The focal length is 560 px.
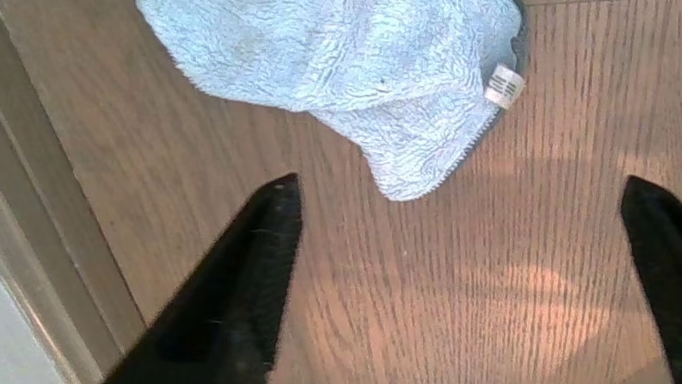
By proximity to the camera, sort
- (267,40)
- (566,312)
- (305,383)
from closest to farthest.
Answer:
1. (267,40)
2. (566,312)
3. (305,383)

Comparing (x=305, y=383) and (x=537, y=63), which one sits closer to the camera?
(x=537, y=63)

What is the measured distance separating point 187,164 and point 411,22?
174mm

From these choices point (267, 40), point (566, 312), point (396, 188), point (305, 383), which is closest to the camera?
point (267, 40)

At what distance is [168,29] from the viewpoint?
28.8 cm

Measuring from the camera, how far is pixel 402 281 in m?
0.403

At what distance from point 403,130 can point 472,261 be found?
0.122 meters

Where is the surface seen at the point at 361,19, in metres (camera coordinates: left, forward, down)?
(-0.011, 0.283, -0.084)

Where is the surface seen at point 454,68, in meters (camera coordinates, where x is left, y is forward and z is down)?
(-0.059, 0.291, -0.064)

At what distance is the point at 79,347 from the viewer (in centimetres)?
39.3

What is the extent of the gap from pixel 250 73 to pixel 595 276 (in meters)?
0.264

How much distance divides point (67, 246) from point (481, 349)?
0.299m

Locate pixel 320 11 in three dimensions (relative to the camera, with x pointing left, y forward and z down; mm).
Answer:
(9, 280, -86)

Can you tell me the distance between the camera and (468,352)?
429mm

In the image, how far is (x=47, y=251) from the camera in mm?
371

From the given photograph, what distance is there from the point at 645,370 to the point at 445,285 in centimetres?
18.2

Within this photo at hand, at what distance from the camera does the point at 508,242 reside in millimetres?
372

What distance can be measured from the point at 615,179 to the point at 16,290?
36.5 centimetres

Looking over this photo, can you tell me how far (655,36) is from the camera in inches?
11.31

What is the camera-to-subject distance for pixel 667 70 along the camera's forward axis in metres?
0.295

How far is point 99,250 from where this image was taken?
0.412 meters

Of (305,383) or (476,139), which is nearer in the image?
(476,139)

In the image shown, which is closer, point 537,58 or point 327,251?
point 537,58
